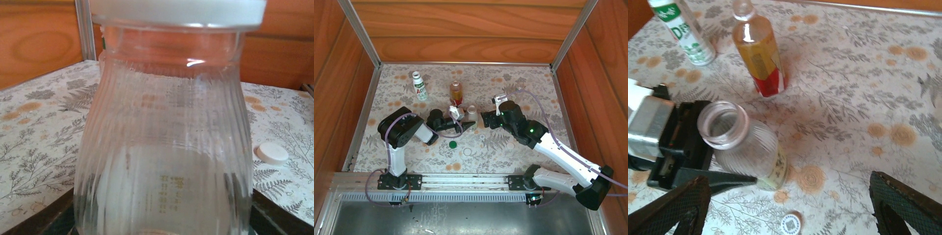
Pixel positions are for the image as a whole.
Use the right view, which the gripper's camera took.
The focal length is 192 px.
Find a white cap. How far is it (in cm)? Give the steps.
Position in the image: (789, 224)
Opposite edges: (781, 224), (801, 224)
Size in pixels = 801 - 781 = 20 px
Actual size ≈ 2.9 cm
Depth = focal length × actual size / size in pixels = 192 × 2.9 / 20 = 27.8 cm
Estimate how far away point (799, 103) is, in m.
0.380
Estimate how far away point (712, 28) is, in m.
0.538
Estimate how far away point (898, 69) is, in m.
0.384
